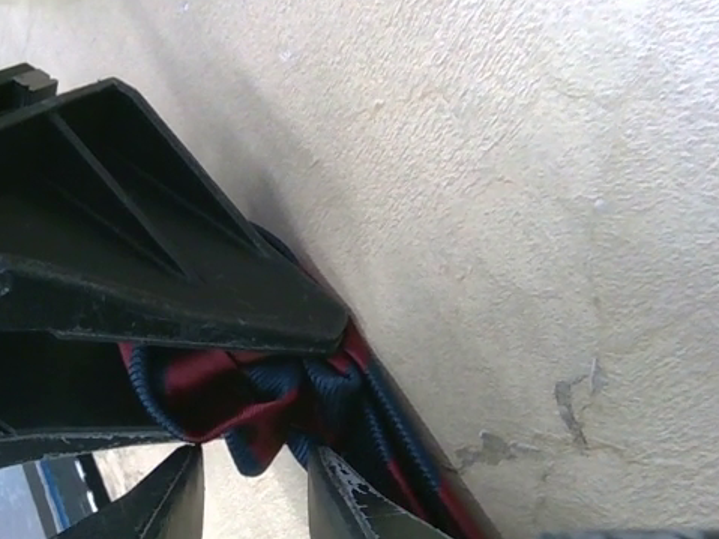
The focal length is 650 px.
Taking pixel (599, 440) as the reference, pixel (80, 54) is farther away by 14 cm.
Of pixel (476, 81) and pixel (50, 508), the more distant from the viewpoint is pixel (50, 508).
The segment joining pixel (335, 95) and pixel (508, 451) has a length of 8 cm.
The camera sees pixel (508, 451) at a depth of 13 cm.
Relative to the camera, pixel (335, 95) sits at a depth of 15 cm.
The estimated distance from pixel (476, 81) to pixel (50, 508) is 38 cm.
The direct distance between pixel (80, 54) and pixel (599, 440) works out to 24 cm.
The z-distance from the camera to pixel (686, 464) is 11 cm.
